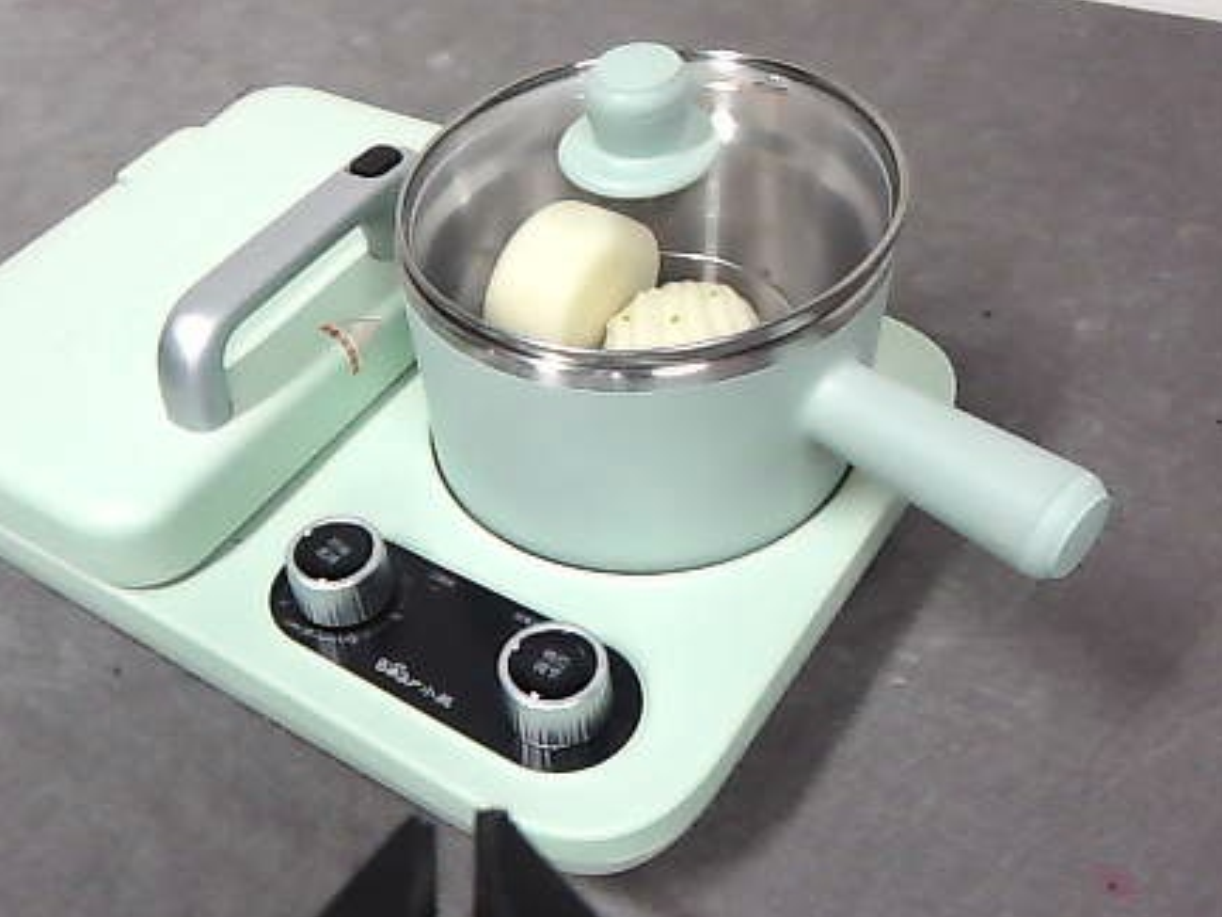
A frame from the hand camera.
If the frame were rotated by two half-turns, where would the handle sit relative to the steamer, left or right?
right
Looking at the front of a transparency of this image, is the handle on the left or right of the steamer?
right
